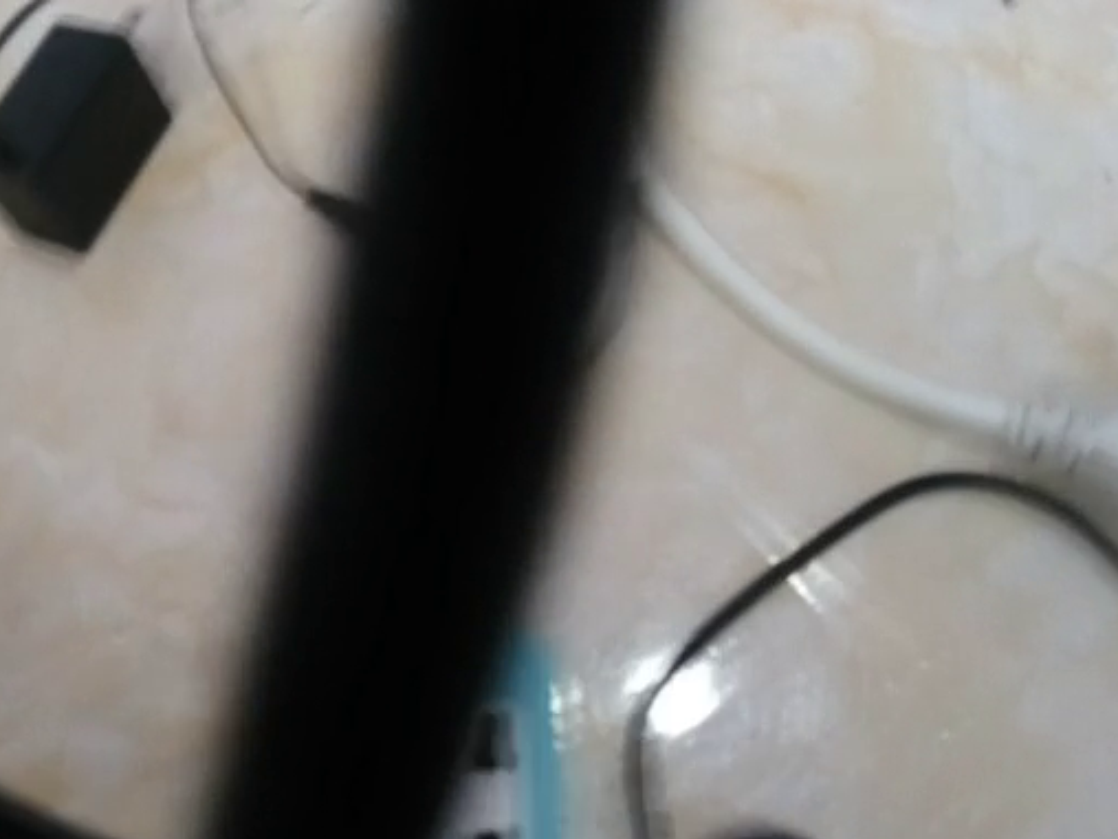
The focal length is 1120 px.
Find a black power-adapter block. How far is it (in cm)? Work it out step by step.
Location: (71, 133)
Endpoints: (11, 221), (126, 41)
Size in the image = √((126 − 11)² + (221 − 41)²) = 214 px
Actual size ≈ 5.3 cm
Distance = focal length × actual size / size in the image = 1120 × 5.3 / 214 = 27.7 cm
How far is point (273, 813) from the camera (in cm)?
22.2
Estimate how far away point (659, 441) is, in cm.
23.5
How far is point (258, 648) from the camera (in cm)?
23.5
